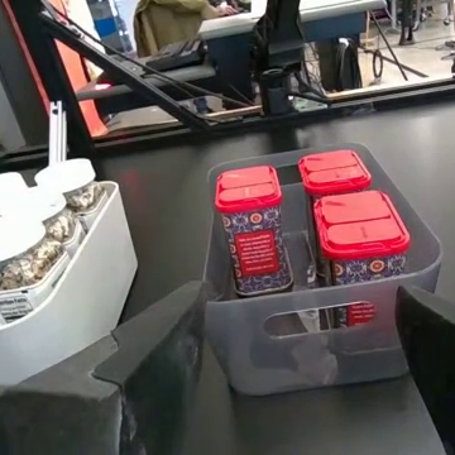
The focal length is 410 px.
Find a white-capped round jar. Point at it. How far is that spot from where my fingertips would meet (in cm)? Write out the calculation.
Where the fingertips would meet: at (304, 301), depth ≈ 10.9 cm
White-capped round jar: at (38, 202), depth ≈ 29.8 cm
Ahead = object depth - fingertip depth = 29.8 - 10.9 = 18.9 cm
Right of the fingertips ≈ -17.5 cm
Down from the fingertips ≈ -4.0 cm
Distance = √(ahead² + right² + down²) = √(18.9² + (-17.5)² + (-4.0)²) = 26.1 cm
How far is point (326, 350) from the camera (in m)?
0.238
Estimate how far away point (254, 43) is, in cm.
66.6
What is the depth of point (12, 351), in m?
0.226
